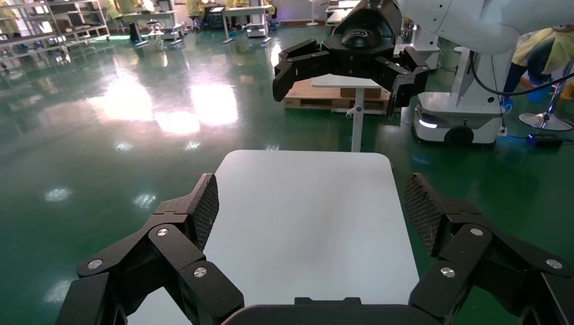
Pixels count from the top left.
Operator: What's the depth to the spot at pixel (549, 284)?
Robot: I'd estimate 8.4 cm.
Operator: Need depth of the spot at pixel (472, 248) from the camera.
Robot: Depth: 9.5 cm.
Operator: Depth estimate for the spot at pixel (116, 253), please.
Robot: It's 9.8 cm away.
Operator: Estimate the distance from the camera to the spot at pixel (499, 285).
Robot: 10.0 cm.
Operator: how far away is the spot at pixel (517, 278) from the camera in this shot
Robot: Approximately 9.5 cm.
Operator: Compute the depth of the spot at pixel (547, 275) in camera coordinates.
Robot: About 8.7 cm.
